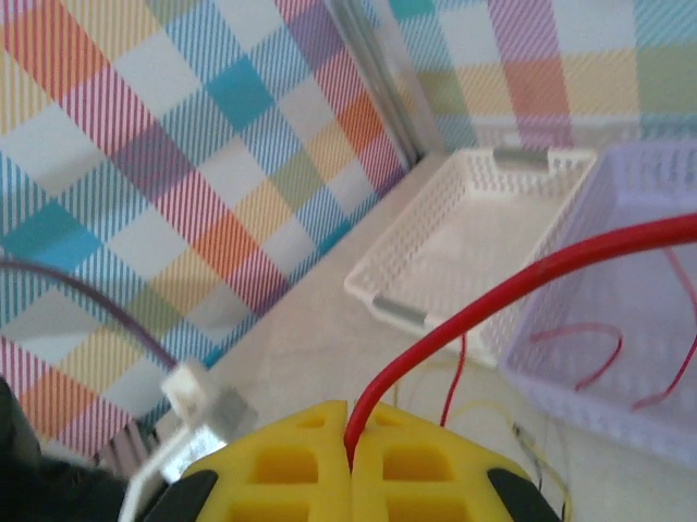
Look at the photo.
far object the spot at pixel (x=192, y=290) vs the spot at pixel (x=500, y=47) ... The spot at pixel (x=192, y=290)
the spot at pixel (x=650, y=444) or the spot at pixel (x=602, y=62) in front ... The spot at pixel (x=650, y=444)
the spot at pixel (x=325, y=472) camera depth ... 6 centimetres
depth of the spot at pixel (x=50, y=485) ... 22 centimetres
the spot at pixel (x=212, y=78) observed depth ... 64 centimetres
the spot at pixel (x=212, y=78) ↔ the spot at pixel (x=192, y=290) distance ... 34 centimetres
